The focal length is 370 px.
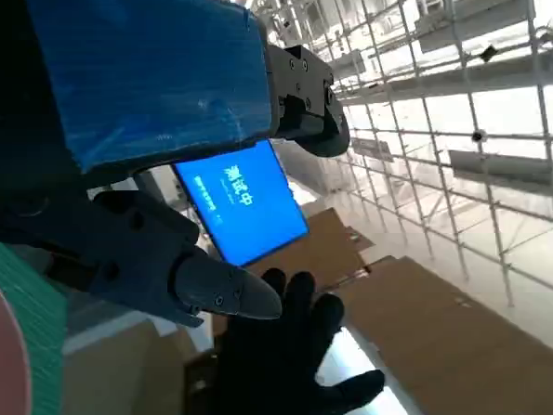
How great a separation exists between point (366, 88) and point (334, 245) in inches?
75.55

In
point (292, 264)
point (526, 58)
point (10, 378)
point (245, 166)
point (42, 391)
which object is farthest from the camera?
point (292, 264)

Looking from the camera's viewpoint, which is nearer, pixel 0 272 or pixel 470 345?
pixel 0 272

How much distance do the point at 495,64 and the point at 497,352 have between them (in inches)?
79.50

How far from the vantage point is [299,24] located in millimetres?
4938

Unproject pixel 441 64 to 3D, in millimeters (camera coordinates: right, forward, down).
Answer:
(1409, 3084, -1226)

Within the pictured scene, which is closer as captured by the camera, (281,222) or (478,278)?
(281,222)

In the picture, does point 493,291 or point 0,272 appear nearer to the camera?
point 0,272

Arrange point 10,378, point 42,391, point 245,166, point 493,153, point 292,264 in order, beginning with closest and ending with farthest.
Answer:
1. point 10,378
2. point 42,391
3. point 245,166
4. point 493,153
5. point 292,264

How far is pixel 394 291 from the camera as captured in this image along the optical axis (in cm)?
335.8

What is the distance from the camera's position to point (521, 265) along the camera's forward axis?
124.08 inches

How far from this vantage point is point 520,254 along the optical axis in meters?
3.160

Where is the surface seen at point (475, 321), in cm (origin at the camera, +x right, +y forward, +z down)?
(152.1, 275.9, 87.4)

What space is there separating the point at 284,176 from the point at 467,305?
2.310m

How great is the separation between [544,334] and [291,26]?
4.524 m

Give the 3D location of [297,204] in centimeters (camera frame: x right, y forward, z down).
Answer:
(8.5, 144.8, -1.1)

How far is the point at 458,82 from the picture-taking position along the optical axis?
9.633ft

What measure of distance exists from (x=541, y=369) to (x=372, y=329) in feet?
3.797

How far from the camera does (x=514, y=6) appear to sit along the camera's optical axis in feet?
7.499

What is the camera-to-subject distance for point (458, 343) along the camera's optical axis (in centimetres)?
262.7

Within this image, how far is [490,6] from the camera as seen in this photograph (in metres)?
2.447

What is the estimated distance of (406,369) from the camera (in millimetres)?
2578

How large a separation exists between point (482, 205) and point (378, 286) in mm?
1267
